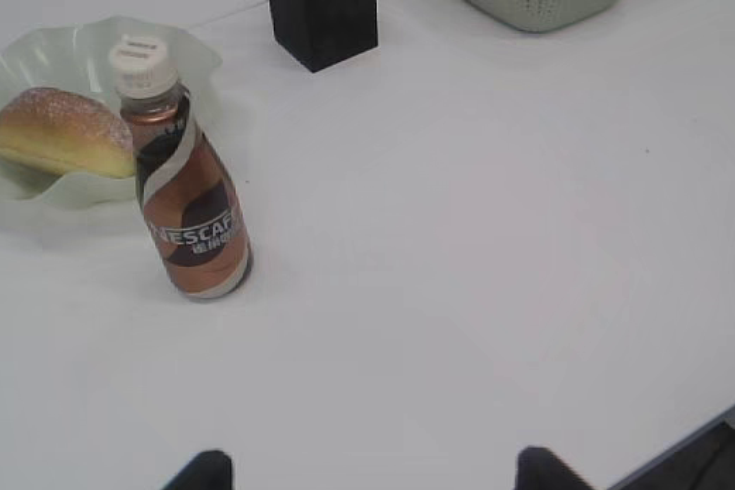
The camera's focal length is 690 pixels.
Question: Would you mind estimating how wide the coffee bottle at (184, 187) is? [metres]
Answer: 0.046m

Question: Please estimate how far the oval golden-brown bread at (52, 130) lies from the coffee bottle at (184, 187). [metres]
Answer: 0.170m

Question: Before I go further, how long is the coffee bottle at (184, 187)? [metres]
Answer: 0.165m

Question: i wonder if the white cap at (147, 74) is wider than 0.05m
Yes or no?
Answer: no

